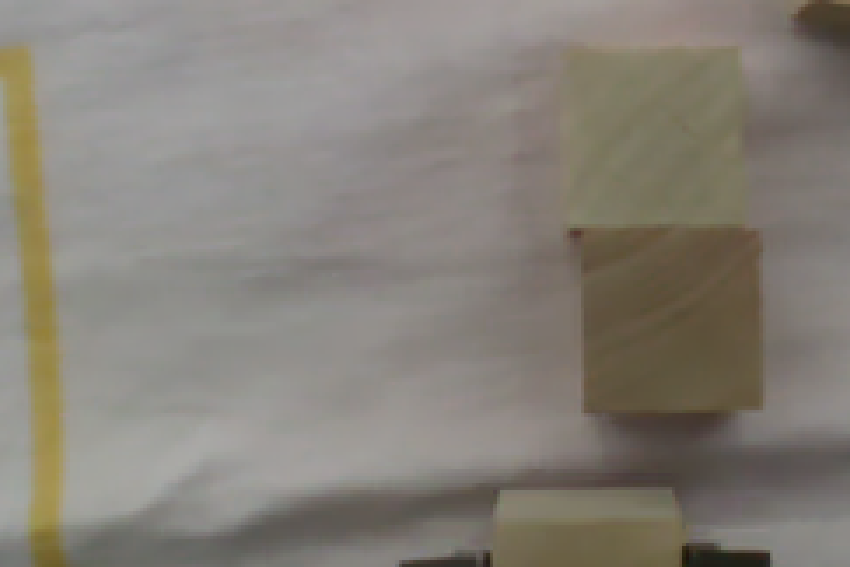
**Do you know how wide the small block located at (x=652, y=99) is (m)?**
0.029 meters.

**Tell me the width of the wooden cube located at (x=666, y=278) in the real world. Measure in m.**
0.029 meters.

**How far away from the viewer does the wooden cube located at (x=666, y=278) sit (m)?**
0.260 meters.

